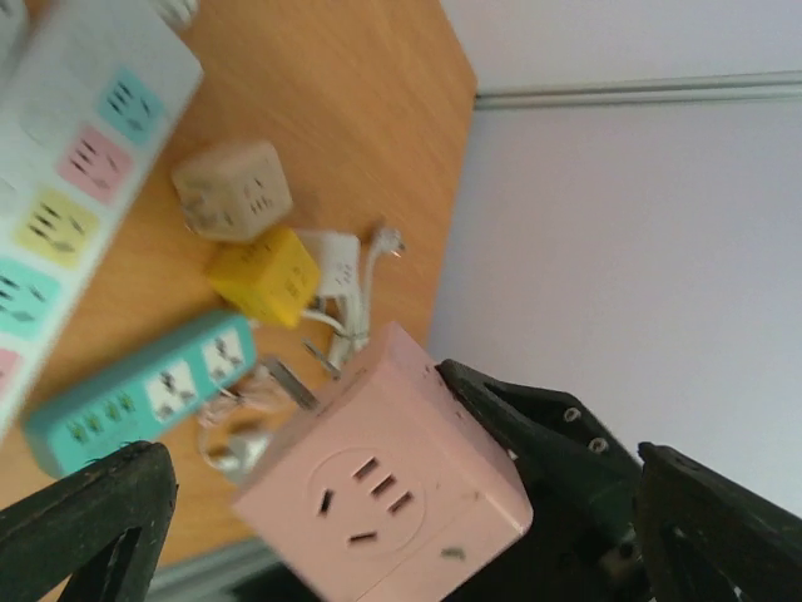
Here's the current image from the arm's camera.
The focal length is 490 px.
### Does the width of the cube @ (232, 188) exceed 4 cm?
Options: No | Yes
Yes

